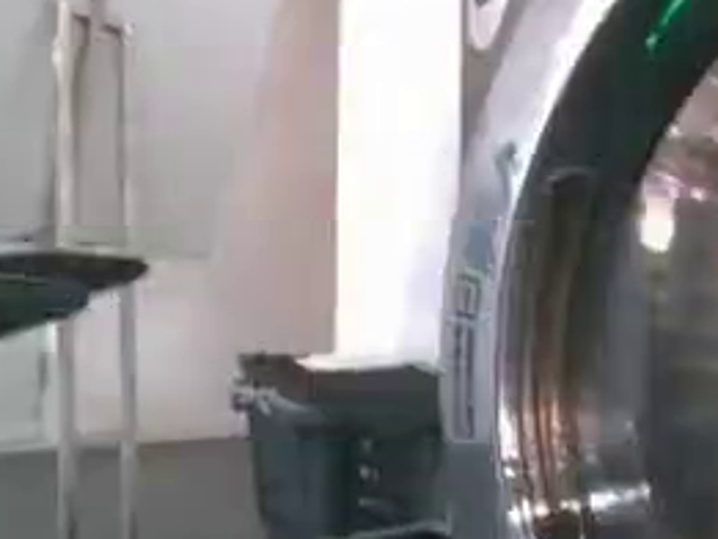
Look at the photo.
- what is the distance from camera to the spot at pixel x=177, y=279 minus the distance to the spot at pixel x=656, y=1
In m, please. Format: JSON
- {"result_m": 2.96}
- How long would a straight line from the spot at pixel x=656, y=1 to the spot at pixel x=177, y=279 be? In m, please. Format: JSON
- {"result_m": 3.06}
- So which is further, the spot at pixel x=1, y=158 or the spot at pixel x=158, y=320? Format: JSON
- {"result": "spot at pixel x=158, y=320"}
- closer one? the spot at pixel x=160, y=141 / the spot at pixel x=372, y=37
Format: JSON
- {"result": "spot at pixel x=160, y=141"}
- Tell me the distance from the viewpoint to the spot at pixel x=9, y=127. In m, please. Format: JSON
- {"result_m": 1.47}
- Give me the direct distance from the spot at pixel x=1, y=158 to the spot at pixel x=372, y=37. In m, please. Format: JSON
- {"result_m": 0.92}
